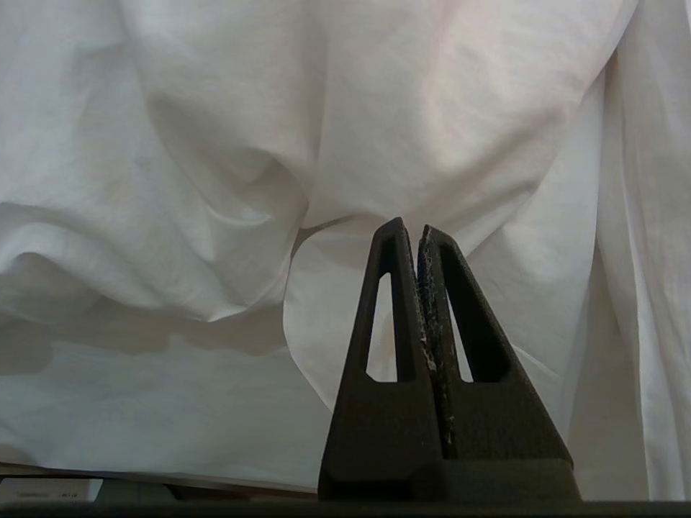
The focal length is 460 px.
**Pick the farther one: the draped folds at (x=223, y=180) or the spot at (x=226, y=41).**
the draped folds at (x=223, y=180)

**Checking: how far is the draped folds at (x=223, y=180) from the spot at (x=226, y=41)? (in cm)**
about 4.8 centimeters

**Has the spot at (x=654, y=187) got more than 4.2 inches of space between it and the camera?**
yes

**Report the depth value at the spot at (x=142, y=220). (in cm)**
about 18.0 centimeters

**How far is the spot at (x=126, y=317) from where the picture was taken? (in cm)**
about 28.3 centimeters

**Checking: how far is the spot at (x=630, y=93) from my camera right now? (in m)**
about 0.159 meters

